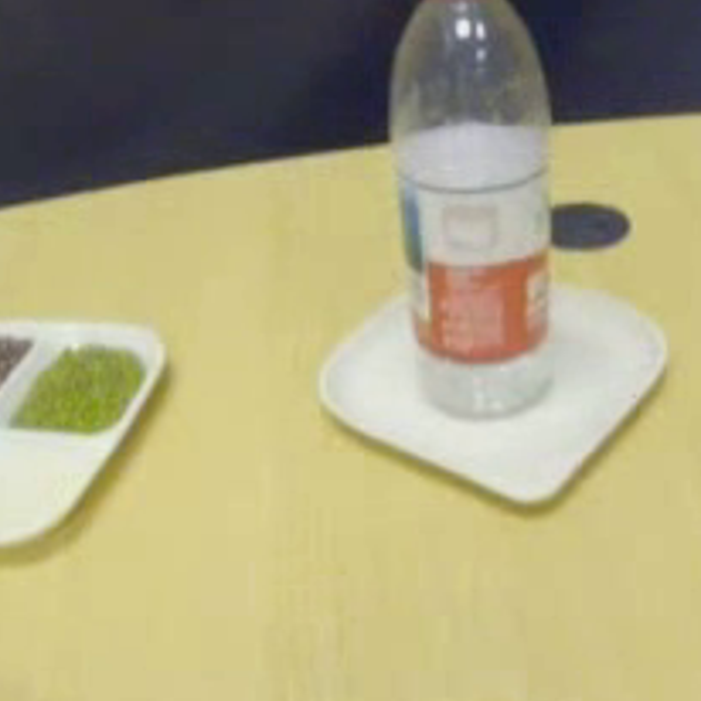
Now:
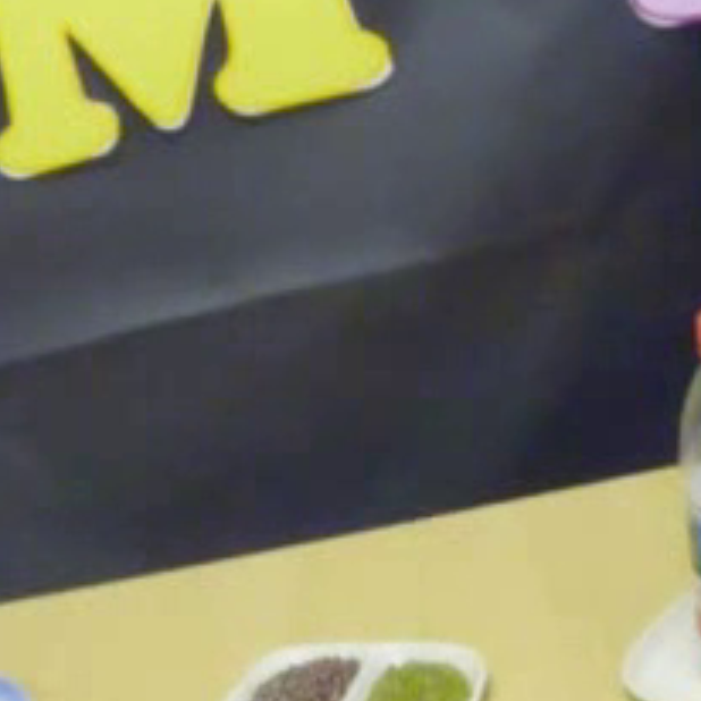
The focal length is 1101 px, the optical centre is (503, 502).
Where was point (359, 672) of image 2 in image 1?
[27, 356]
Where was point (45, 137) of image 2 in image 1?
out of view
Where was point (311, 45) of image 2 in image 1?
out of view
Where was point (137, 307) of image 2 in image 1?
out of view
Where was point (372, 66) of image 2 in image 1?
out of view
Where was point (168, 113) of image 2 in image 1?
out of view
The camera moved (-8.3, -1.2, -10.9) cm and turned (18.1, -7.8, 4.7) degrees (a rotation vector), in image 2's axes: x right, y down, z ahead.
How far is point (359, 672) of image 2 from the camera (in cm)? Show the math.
Match in image 1: (27, 356)
Lens distortion: too large to triangulate
Estimated depth ≈ 64.6 cm
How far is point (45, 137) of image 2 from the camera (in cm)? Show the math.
Match in image 1: out of view, so can't triangulate
Estimated depth ≈ 81.9 cm
